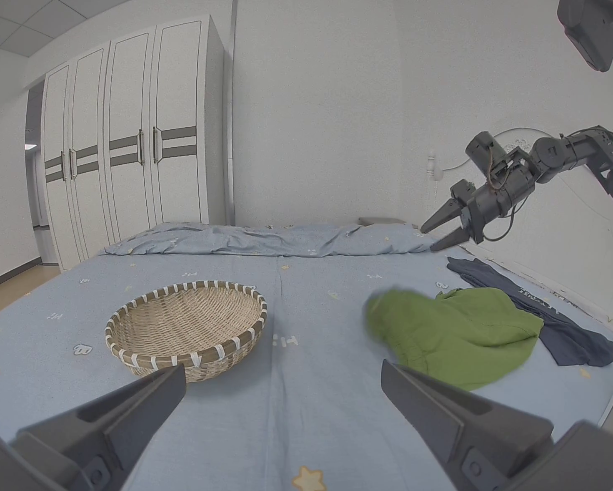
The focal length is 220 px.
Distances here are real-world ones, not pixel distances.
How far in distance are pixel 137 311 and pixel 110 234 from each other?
4.711ft

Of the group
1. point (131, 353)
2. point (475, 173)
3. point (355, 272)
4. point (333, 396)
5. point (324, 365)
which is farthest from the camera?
point (475, 173)

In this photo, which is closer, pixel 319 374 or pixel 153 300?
pixel 319 374

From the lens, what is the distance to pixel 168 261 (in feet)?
2.424

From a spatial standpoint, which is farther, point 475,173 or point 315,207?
point 315,207

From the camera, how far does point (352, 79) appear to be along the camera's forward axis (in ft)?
5.408

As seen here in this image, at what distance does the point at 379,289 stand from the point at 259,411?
478 mm

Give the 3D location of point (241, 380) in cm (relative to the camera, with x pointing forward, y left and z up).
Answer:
(28.1, 9.5, -20.4)

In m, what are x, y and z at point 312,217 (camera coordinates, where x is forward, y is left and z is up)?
(1.927, -0.053, 0.246)

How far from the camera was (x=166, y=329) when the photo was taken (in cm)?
36.7

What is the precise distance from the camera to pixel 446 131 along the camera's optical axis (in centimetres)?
121.3

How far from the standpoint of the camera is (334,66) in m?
1.598

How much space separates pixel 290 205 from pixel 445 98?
145.0 cm

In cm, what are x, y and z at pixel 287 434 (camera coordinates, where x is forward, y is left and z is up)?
(20.6, 1.7, -23.0)

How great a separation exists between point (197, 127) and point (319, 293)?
126.8cm

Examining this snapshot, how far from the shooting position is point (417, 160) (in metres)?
1.621

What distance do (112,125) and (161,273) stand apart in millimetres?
1313

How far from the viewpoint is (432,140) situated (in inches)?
54.62

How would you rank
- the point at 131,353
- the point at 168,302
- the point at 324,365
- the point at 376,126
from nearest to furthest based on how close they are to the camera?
the point at 131,353 < the point at 324,365 < the point at 168,302 < the point at 376,126

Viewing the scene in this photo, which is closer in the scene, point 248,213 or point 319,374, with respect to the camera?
point 319,374

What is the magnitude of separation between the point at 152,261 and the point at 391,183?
6.477 feet

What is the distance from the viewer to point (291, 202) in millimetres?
1879

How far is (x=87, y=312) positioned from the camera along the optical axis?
370 millimetres
